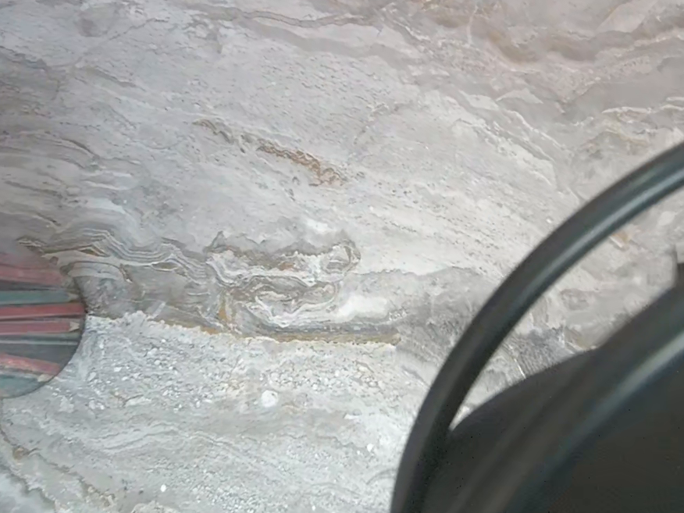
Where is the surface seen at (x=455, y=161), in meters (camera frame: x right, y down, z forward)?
(0.087, -0.067, 0.390)

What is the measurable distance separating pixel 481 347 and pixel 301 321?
28.6cm

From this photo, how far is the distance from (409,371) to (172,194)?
0.681 feet

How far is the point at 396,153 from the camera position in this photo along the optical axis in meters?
0.396

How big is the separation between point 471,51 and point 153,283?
0.294 meters

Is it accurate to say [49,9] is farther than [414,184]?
Yes

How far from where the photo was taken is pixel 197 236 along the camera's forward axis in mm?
386

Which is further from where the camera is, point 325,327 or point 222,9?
point 222,9

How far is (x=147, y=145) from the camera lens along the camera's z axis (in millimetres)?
413

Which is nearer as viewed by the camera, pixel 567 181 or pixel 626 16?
pixel 567 181

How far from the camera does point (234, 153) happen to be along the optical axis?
0.405 meters

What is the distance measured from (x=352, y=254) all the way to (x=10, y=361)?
0.208m

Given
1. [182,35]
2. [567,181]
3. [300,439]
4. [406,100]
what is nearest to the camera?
[300,439]

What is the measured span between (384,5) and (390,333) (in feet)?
0.859

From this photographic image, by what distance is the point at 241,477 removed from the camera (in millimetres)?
334

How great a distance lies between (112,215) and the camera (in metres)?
0.396

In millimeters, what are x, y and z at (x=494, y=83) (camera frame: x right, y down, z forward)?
(124, -130, 409)

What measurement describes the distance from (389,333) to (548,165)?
0.171 meters

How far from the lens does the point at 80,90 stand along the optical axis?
43.2cm

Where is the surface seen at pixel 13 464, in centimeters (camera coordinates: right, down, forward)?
(-19.5, 11.7, 34.8)

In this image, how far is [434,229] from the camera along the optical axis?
1.227 feet

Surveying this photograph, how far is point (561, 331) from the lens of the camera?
0.345 metres

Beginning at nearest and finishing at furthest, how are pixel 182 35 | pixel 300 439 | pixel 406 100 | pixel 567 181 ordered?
pixel 300 439
pixel 567 181
pixel 406 100
pixel 182 35
